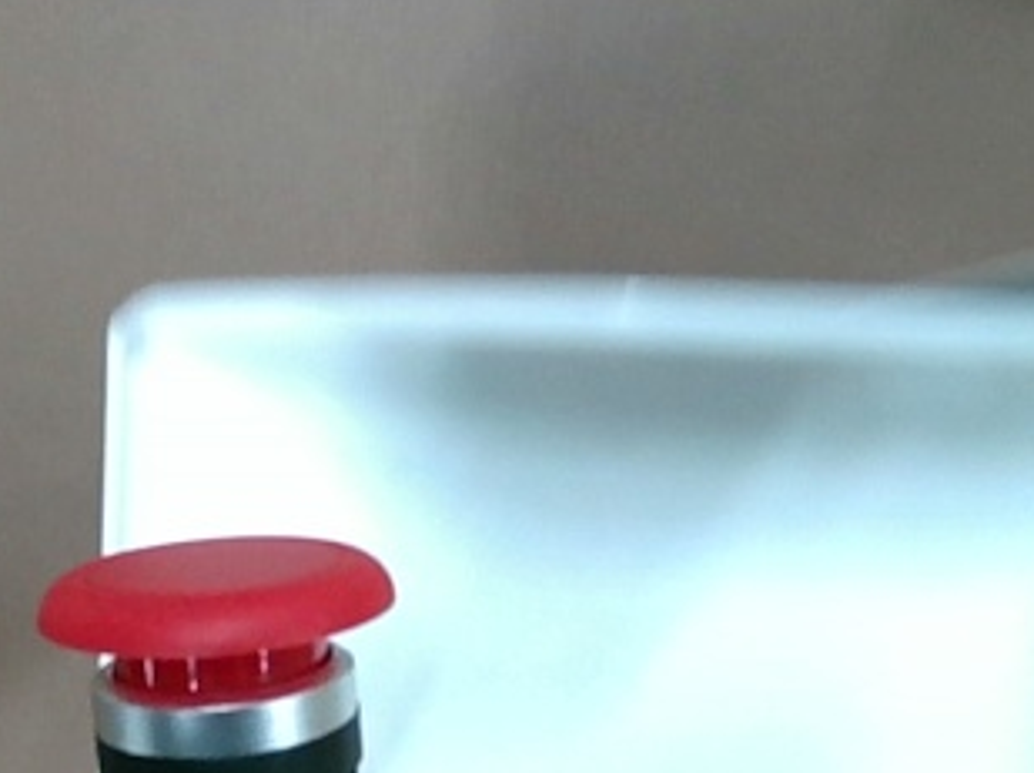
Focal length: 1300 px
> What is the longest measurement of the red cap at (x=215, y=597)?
3.8 centimetres
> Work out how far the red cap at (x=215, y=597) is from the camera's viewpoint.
14.0 centimetres
